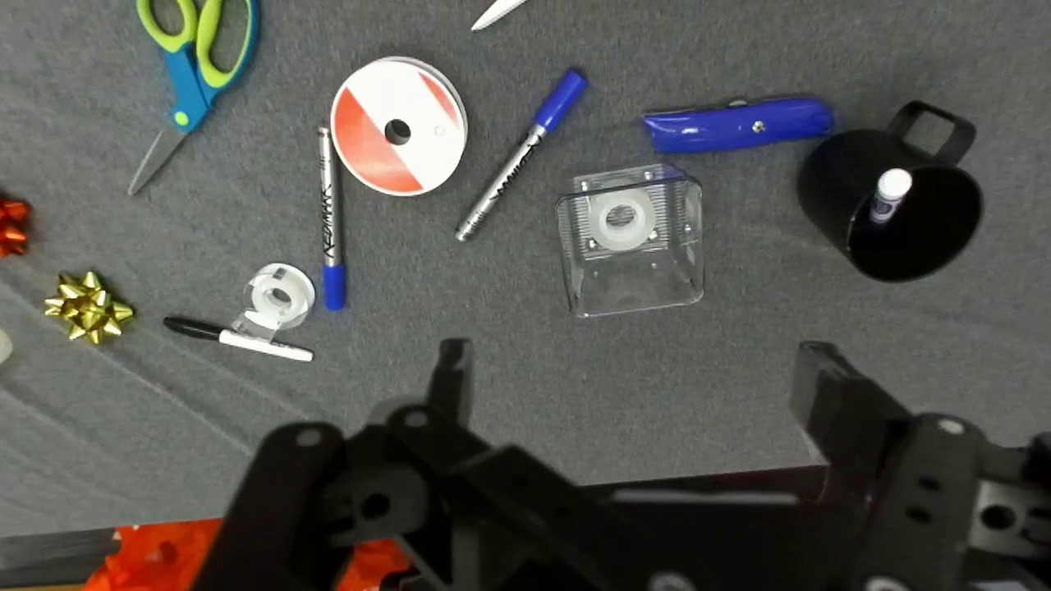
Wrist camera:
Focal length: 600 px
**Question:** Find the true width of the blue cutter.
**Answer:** 3.6 cm

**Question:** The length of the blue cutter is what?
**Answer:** 13.4 cm

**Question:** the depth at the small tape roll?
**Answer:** 57.1 cm

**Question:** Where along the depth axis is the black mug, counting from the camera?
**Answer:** 42.1 cm

